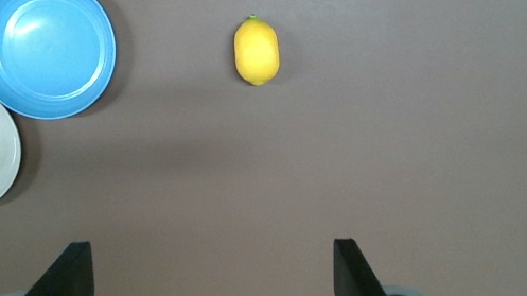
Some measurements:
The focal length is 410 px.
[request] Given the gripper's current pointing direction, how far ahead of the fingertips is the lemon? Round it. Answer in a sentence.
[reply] In the gripper's forward direction, the gap from the tips to the lemon measures 14 inches.
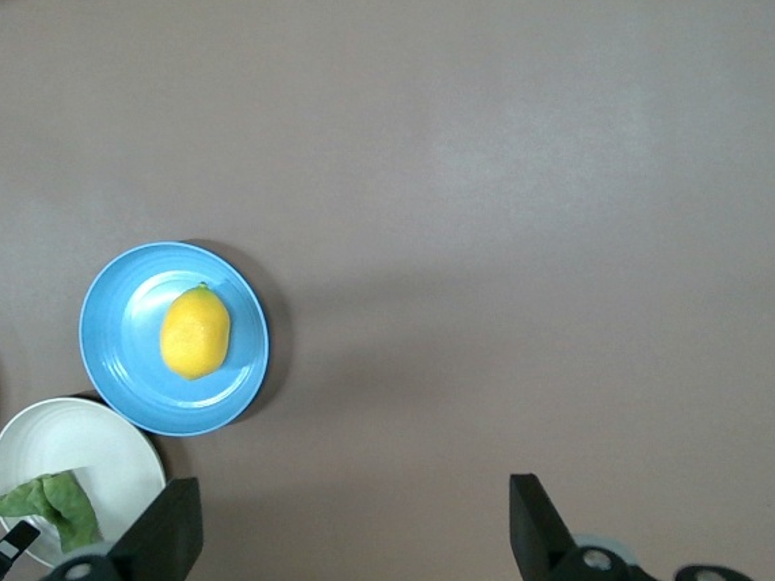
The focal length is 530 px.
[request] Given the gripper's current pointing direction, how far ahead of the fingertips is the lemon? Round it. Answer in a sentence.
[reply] In the gripper's forward direction, the gap from the tips to the lemon measures 12 inches.
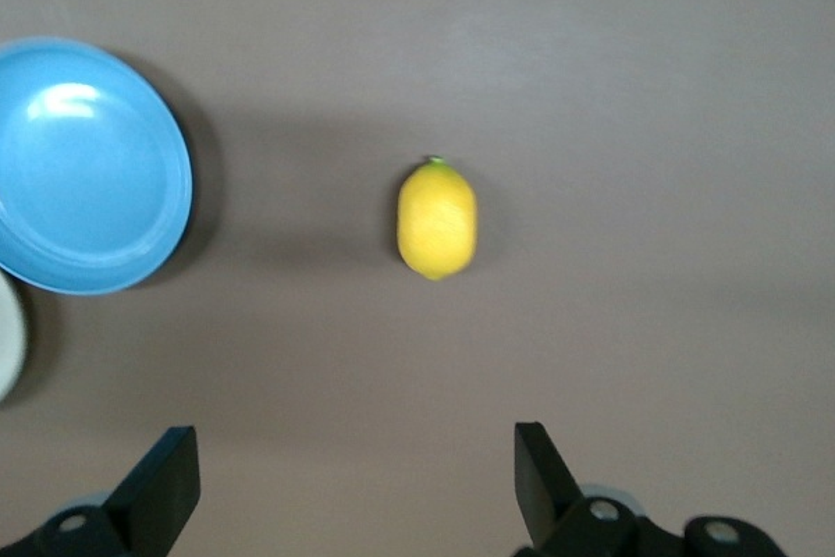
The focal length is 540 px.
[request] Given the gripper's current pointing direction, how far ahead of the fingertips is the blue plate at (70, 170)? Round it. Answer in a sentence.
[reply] In the gripper's forward direction, the gap from the tips to the blue plate measures 11 inches.
